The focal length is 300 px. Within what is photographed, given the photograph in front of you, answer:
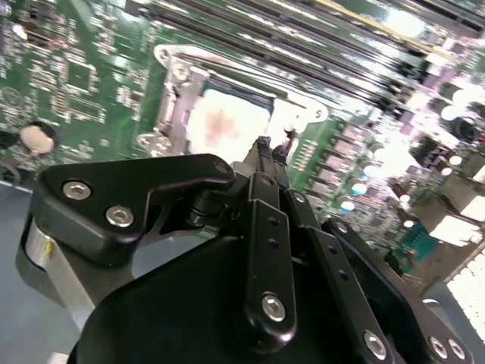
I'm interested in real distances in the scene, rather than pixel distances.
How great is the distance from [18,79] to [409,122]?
226 millimetres

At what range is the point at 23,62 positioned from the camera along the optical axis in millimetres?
173

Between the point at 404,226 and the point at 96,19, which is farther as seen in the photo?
the point at 404,226

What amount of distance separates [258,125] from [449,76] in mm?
107

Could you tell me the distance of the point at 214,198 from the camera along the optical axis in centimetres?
10.8

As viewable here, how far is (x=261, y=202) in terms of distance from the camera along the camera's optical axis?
0.098 meters

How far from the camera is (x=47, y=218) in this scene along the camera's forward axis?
2.67 inches

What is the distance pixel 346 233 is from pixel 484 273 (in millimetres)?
119

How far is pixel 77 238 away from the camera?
6.7 cm

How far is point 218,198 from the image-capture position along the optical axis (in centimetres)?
10.8

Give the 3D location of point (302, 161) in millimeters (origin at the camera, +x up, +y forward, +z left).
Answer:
(12, 193, -39)

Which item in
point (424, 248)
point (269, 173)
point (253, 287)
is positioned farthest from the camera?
point (424, 248)

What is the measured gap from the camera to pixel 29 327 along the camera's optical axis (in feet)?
0.467

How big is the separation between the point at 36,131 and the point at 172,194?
148 mm

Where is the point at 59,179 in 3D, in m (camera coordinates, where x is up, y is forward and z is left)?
(0.000, 0.072, 0.044)

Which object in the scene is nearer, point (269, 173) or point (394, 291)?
point (394, 291)

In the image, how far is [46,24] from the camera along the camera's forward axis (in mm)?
160
